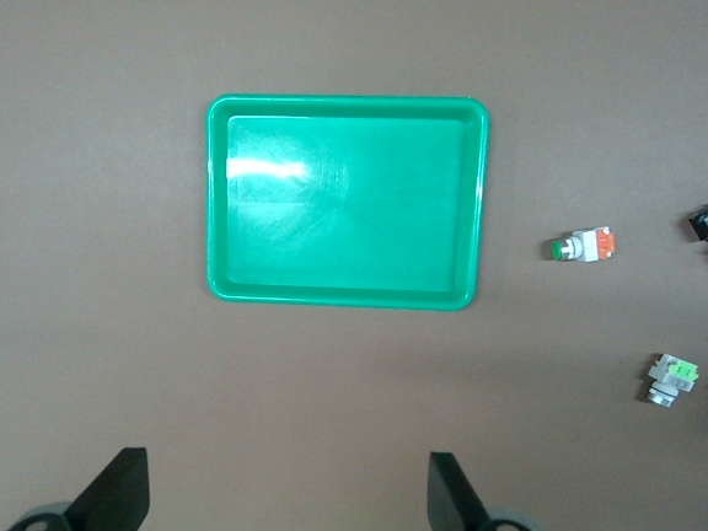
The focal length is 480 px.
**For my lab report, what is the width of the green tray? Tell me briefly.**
Somewhere near 34 cm.

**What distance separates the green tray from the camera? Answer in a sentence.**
The green tray sits about 56 cm away.

